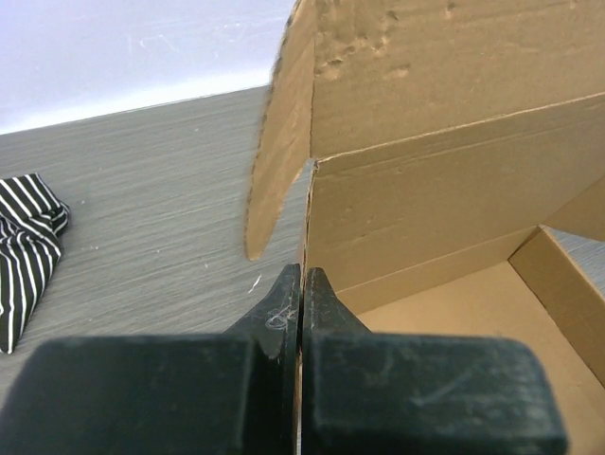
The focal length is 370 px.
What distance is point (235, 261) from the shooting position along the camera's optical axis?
39.1cm

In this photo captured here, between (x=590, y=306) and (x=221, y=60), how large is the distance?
21.48 inches

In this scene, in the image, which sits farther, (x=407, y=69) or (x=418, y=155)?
(x=418, y=155)

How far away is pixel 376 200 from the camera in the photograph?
0.171 m

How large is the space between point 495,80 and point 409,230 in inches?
4.05

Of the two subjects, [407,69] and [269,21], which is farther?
[269,21]

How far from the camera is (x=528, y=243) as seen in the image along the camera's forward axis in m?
0.355

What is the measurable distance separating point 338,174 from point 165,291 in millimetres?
284

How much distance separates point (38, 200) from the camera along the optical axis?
0.360 metres

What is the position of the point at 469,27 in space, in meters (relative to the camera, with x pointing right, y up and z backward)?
(0.049, 0.059, -0.108)

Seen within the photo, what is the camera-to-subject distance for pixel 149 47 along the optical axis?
0.505 metres

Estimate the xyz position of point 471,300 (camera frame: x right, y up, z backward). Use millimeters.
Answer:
(165, -70, -357)

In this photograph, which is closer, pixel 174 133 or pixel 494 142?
pixel 494 142

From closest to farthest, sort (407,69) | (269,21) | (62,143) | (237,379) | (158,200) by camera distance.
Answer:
(237,379)
(407,69)
(158,200)
(62,143)
(269,21)

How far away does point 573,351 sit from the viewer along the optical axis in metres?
0.338

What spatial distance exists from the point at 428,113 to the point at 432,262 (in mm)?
180

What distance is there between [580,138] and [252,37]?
1.562 ft

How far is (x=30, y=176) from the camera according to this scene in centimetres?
36.6

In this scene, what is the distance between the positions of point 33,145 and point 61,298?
0.247 meters

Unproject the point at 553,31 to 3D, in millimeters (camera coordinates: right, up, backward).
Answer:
(85, 66, -123)

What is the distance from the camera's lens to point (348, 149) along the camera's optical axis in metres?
0.131

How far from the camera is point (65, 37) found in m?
0.461

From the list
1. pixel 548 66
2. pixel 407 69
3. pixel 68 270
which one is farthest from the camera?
pixel 68 270
